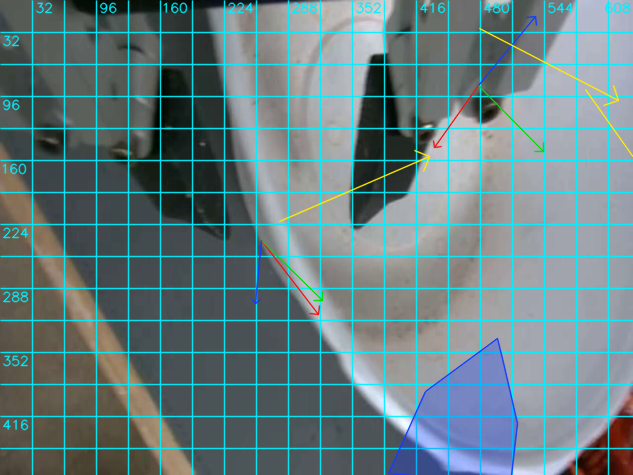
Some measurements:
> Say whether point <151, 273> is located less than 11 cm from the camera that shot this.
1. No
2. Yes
1
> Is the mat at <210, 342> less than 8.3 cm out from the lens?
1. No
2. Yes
1
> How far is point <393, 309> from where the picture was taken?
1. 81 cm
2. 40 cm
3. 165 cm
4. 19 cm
4
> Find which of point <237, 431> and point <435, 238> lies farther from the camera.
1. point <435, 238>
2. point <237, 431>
1
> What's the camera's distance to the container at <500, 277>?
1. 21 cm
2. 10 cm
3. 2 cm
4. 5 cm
1
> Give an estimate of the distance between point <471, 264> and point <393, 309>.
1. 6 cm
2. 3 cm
1
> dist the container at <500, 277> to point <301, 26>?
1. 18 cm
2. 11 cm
1
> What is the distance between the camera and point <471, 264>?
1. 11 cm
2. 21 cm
2
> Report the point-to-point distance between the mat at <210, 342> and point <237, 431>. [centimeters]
4 cm
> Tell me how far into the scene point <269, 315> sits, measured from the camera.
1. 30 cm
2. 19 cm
2
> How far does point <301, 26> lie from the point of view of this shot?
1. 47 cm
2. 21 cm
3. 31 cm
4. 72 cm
2
